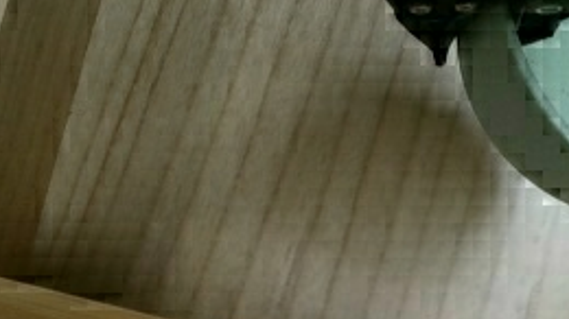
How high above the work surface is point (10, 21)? It's 8.0 cm up.
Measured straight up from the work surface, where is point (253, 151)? Its height is 0.0 cm.
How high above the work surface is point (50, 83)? It's 3.1 cm up.
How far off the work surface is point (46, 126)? Its height is 2.2 cm.
